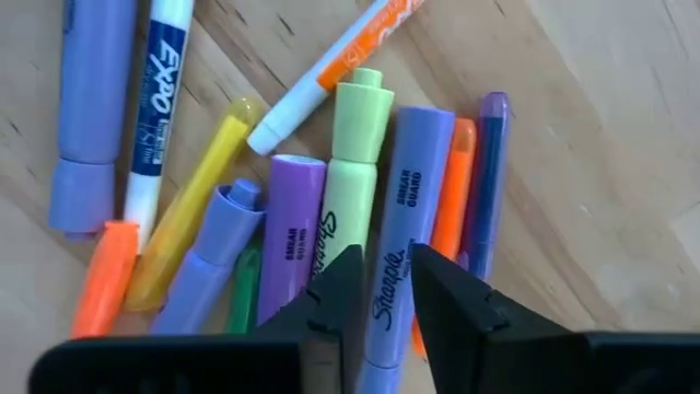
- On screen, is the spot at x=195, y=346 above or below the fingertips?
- The spot at x=195, y=346 appears below the fingertips in the picture.
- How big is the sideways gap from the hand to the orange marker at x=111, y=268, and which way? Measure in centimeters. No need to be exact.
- Best guess: 9 cm to the left.
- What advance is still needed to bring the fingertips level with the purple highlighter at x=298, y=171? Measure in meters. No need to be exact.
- Roughly 0.01 m.
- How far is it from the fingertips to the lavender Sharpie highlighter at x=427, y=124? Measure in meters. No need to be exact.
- The gap is 0.04 m.
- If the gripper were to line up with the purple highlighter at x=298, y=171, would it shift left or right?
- Pretty sure it's left.
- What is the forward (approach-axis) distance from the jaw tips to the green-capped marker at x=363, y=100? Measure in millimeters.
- 16 mm ahead.
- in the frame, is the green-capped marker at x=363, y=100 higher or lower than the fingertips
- The green-capped marker at x=363, y=100 is higher in the frame.
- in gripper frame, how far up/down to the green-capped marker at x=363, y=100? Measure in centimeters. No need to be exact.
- It's 5 cm up.
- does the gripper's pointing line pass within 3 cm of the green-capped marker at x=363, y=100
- no
